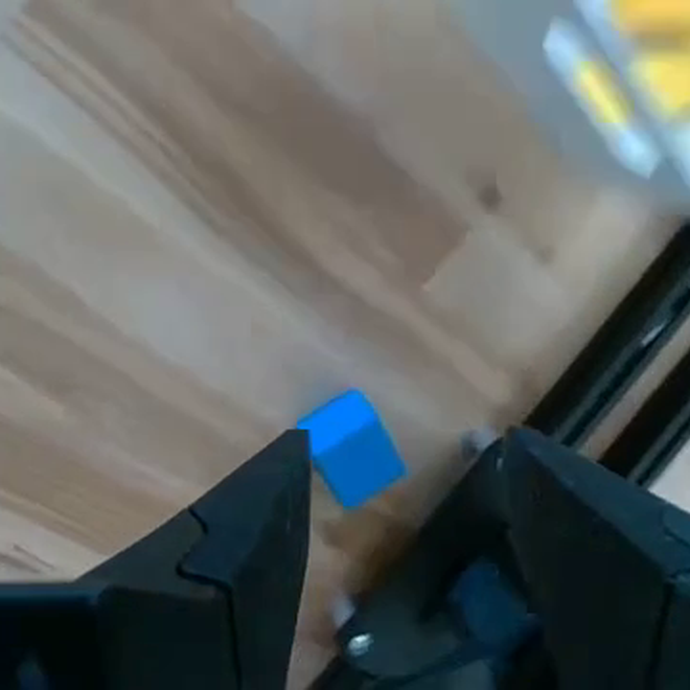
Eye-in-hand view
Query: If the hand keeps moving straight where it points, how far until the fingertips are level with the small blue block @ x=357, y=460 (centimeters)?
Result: Roughly 12.4 centimeters
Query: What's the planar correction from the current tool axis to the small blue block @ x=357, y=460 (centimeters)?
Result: 0.9 centimeters left and 7.6 centimeters down
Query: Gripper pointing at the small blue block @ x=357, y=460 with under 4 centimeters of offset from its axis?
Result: No
